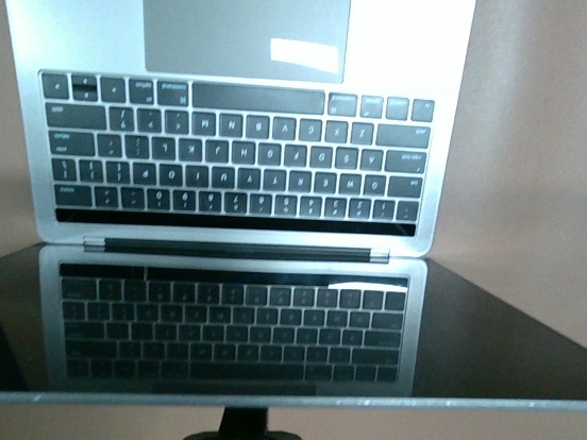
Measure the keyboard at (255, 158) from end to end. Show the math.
Actual size ≈ 27.0 cm
Endpoints: (48, 145), (424, 170)
Apparent size = √((424 − 48)² + (170 − 145)²) = 377 px
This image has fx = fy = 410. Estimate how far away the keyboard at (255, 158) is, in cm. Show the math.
Distance from the camera = focal length × actual size ÷ apparent size = 410 × 27.0 ÷ 377 = 29.4 cm
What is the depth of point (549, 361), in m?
0.156
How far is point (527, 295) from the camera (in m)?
0.350
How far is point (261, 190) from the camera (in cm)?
30.5
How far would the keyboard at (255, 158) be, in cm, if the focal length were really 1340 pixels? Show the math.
Distance from the camera = focal length × actual size ÷ apparent size = 1340 × 27.0 ÷ 377 = 96.0 cm
